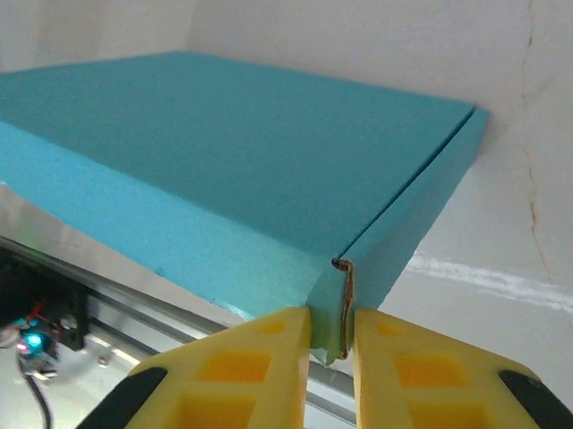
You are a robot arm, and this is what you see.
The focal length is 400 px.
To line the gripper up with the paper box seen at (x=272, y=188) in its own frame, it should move 0.016m left and 0.022m up.
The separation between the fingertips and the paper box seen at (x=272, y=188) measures 0.038m.
